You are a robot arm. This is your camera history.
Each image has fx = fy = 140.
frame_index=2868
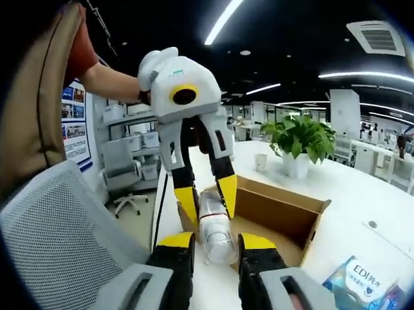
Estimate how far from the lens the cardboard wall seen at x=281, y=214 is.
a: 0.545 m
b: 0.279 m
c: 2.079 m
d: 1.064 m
b
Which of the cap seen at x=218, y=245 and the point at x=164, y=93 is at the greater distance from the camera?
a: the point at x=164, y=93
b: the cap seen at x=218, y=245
a
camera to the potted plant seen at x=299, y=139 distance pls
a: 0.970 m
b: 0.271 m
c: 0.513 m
c
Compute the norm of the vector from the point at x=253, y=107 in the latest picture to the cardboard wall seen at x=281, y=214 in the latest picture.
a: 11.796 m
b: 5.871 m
b
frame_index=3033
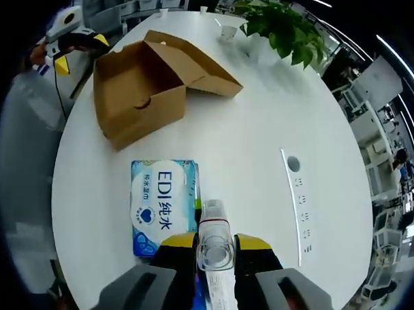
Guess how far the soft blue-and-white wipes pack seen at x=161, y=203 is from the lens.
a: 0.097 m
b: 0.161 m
b
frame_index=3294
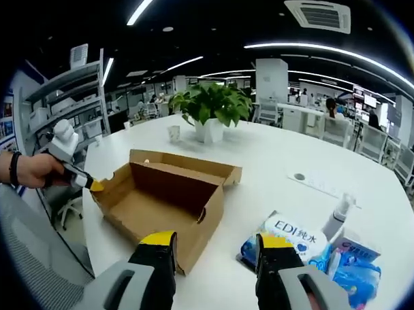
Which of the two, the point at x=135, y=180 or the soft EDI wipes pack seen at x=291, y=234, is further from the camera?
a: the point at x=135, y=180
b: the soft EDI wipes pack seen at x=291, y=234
a
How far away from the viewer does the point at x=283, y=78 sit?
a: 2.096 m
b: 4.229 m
b
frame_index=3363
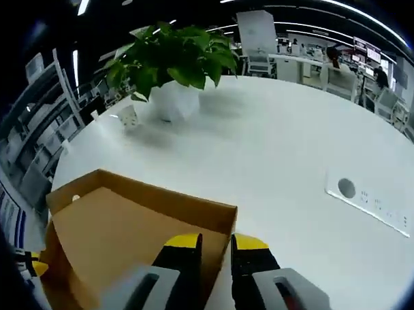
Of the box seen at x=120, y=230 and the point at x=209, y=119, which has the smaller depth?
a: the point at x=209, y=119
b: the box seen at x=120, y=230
b
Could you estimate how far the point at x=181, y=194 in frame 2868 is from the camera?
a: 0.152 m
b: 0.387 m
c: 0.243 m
a
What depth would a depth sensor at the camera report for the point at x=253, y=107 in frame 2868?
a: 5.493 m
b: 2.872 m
a
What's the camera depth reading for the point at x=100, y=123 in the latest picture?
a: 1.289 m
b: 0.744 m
b
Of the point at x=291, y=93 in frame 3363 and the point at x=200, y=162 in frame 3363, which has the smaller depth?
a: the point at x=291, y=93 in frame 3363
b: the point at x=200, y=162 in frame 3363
b
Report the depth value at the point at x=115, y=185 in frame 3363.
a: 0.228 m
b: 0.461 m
a
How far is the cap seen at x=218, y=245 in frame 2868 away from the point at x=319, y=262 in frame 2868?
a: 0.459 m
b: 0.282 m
b
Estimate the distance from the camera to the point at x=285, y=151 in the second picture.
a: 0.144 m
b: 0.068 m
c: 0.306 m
c
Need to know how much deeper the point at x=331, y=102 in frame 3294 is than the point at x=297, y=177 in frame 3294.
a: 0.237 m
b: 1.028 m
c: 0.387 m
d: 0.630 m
b
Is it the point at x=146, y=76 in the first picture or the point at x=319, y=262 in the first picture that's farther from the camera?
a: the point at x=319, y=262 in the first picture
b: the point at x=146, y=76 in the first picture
a
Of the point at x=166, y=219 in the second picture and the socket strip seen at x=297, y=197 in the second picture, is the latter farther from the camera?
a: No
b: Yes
b
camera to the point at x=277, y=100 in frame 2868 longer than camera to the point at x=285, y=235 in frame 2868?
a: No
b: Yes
b
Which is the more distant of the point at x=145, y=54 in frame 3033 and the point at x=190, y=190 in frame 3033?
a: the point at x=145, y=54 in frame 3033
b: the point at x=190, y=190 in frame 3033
a
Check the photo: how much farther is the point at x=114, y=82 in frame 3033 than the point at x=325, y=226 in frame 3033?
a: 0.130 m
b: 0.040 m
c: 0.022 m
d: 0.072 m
d
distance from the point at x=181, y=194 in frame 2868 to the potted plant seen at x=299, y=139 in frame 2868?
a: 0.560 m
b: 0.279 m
a
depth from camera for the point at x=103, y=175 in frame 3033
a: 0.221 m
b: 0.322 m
a
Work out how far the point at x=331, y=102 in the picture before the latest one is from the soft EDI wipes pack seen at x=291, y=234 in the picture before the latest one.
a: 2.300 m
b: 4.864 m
a
